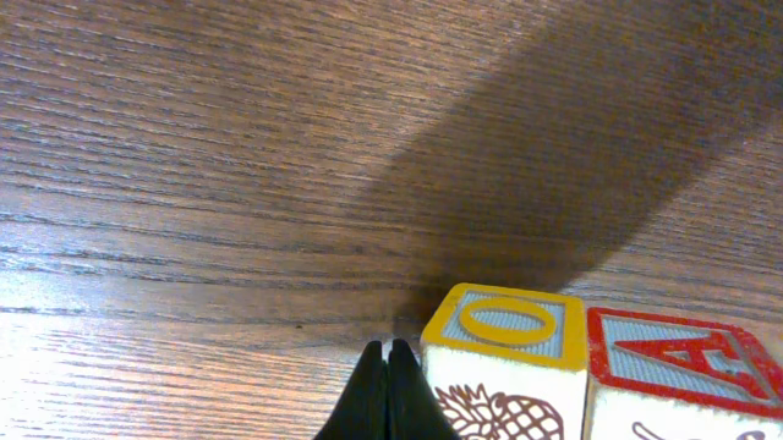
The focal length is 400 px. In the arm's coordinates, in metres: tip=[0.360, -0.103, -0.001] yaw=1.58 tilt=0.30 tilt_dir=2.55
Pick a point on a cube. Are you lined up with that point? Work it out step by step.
Cube: at (685, 355)
Where the gripper would land: (384, 342)
Offset right in the picture ≈ 0.054 m
Offset up in the picture ≈ 0.012 m, after correcting for the viewing angle (in raw pixels, the point is below the landing spot)
Picture right, in the arm's axes = (cos(yaw), sin(yaw)) = (cos(1.58), sin(1.58)) = (-0.009, 1.000)
Picture up, in the arm's axes = (-sin(yaw), cos(yaw)) = (-1.000, -0.009)
Move = offset right · picture right + offset up · picture up = 0.054 · (-0.009, 1.000) + 0.012 · (-1.000, -0.009) = (-0.012, 0.054) m
Target = tip + move = (0.360, -0.103) + (-0.012, 0.054) = (0.348, -0.049) m
Distance to move = √((-0.012)² + 0.054²) = 0.055 m
Lined up (within 0.02 m)? 0.055 ≥ 0.02, so no
